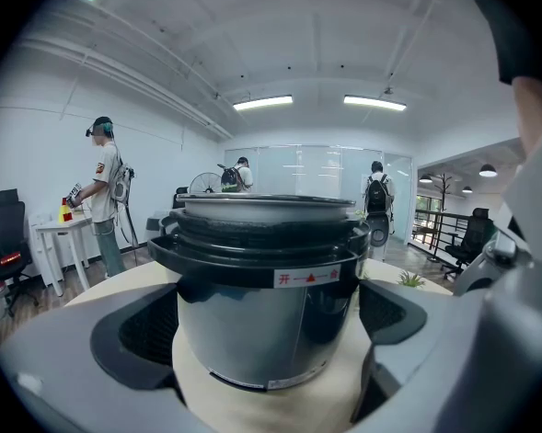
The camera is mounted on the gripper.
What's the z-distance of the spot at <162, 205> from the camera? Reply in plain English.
Roughly 2.50 meters from the viewpoint.
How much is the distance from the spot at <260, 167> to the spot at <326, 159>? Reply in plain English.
1.79 meters or so.
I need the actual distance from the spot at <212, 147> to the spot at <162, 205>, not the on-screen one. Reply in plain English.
Just about 2.27 meters.
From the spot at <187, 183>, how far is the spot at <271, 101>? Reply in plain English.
Looks like 2.63 meters.
